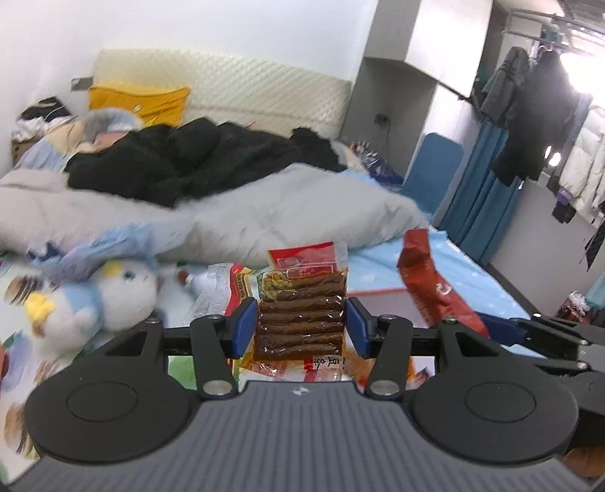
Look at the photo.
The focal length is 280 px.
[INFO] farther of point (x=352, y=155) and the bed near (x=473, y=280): point (x=352, y=155)
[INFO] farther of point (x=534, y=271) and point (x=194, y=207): point (x=534, y=271)
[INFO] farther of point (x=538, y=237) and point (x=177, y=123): point (x=538, y=237)
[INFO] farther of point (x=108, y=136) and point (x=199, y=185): point (x=108, y=136)
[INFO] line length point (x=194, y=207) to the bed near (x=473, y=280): 0.91 m
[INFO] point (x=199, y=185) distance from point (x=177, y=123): 1.07 m
